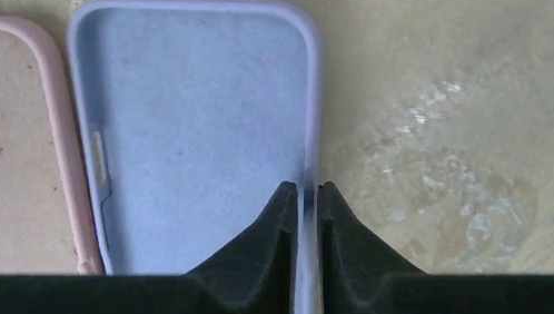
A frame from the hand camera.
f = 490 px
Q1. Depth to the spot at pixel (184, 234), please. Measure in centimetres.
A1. The spot at pixel (184, 234) sits about 17.6 centimetres away.

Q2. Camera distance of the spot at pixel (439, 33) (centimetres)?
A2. Approximately 15.1 centimetres.

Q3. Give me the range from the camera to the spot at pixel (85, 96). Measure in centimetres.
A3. Roughly 15.9 centimetres.

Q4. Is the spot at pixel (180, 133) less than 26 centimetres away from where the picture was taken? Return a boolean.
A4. true

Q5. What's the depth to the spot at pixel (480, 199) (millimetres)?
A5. Maybe 174 millimetres.

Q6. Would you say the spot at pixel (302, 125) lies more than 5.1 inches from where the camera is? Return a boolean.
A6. true

